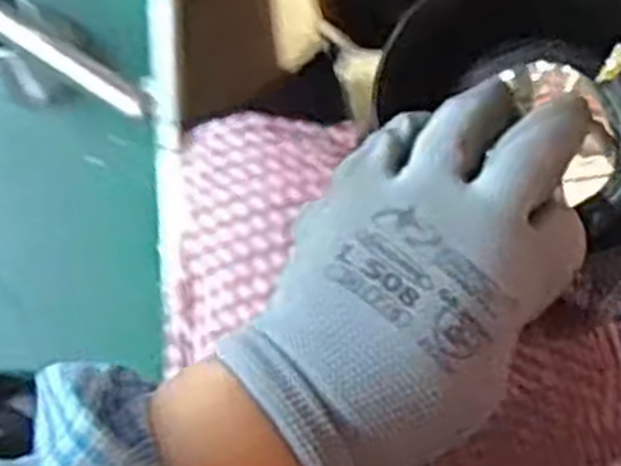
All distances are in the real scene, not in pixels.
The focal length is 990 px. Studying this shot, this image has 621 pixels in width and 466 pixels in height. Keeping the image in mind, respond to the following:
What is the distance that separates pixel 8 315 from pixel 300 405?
0.334 m

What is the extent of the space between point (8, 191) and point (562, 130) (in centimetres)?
38.4

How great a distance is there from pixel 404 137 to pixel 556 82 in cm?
9.7

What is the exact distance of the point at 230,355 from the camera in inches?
12.00

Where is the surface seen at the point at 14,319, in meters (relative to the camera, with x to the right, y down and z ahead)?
(-0.165, 0.048, 0.578)

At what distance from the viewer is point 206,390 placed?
29.9 centimetres

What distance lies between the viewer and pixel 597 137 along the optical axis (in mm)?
379

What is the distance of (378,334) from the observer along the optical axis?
0.970 feet

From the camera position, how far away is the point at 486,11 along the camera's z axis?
1.267ft

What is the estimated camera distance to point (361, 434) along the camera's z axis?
29.2 cm

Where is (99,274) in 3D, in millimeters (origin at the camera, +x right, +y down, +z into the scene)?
(-120, 24, 584)

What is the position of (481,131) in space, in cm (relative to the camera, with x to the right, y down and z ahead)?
(5.8, -3.4, 33.3)

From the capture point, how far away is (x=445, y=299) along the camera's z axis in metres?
0.294

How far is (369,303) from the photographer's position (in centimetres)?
29.9

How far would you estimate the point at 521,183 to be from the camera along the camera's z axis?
312mm
